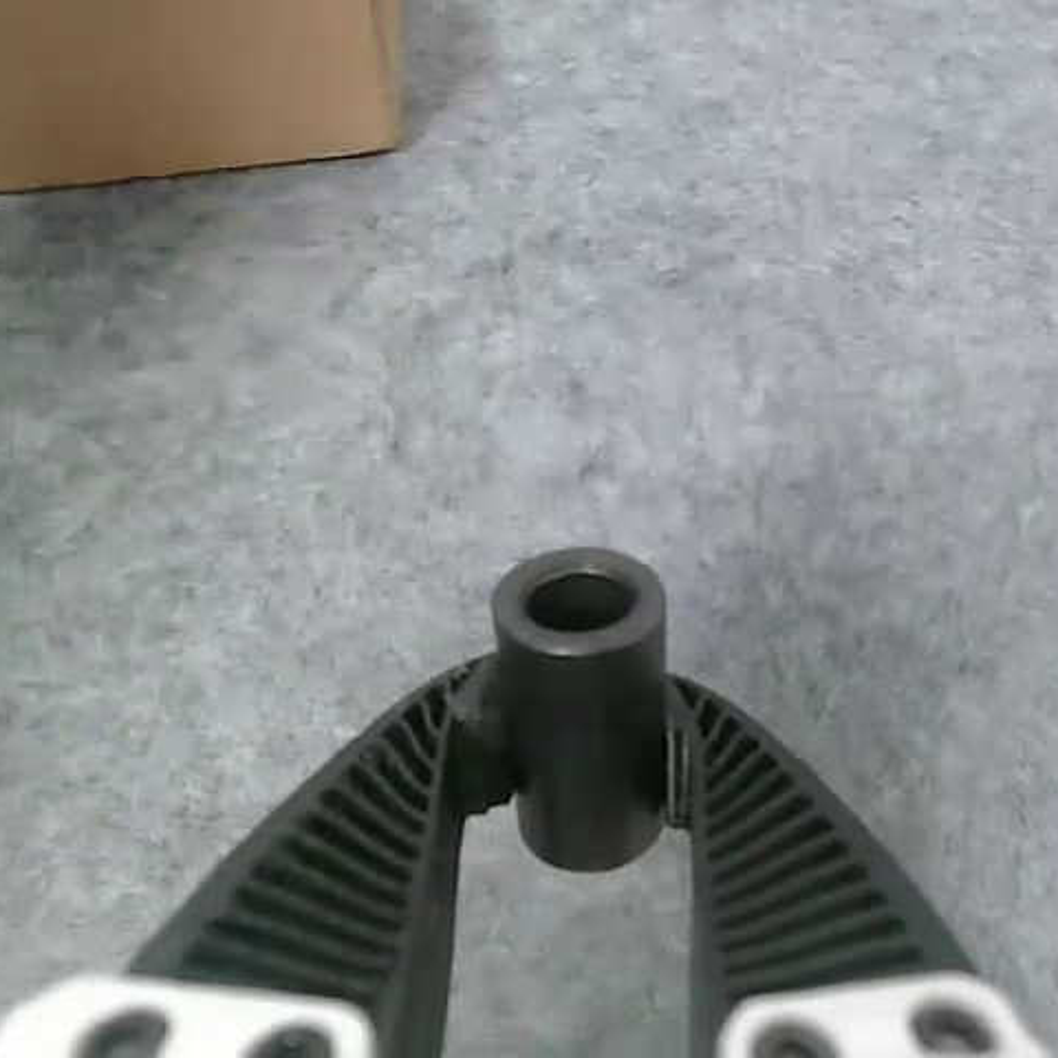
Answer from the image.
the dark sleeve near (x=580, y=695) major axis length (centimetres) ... 4.1
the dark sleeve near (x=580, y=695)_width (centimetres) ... 2.5
